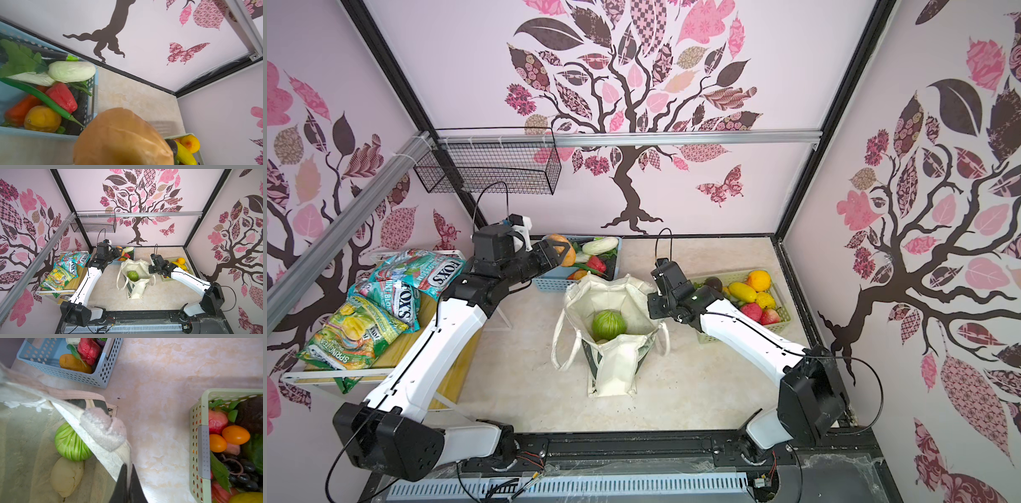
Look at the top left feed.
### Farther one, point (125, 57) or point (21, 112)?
Between point (125, 57) and point (21, 112), the one lying at greater depth is point (125, 57).

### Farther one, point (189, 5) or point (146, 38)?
Between point (189, 5) and point (146, 38), the one lying at greater depth is point (146, 38).

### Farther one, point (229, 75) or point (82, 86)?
Between point (229, 75) and point (82, 86), the one lying at greater depth is point (229, 75).

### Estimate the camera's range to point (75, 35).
Relative to the camera, point (75, 35) sits at a depth of 19.2 inches.

